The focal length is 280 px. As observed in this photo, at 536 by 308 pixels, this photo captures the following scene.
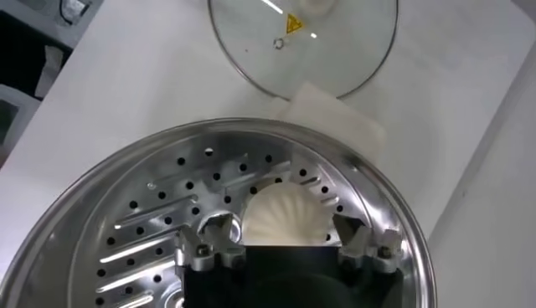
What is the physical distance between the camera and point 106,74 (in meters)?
0.358

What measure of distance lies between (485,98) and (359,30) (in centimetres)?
25.9

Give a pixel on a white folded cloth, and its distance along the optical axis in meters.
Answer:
[332,117], 0.212 meters

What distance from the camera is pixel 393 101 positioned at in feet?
1.431

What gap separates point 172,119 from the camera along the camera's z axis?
0.376 meters

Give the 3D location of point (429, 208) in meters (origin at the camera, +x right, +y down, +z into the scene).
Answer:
(0.267, 0.090, 0.460)

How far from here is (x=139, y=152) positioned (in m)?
0.174

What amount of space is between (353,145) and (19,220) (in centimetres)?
42.0

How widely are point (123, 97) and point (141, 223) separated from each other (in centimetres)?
20.5

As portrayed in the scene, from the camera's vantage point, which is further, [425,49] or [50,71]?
[50,71]

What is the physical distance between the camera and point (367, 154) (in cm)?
21.8

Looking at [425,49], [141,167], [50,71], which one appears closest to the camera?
[141,167]

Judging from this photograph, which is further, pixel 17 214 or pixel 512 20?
pixel 512 20

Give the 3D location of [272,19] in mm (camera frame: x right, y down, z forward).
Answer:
(2, -194, 390)

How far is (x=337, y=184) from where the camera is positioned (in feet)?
0.863

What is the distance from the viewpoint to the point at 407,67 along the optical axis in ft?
1.436

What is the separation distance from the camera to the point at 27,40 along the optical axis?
0.689 m

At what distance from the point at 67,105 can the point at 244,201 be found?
11.03 inches
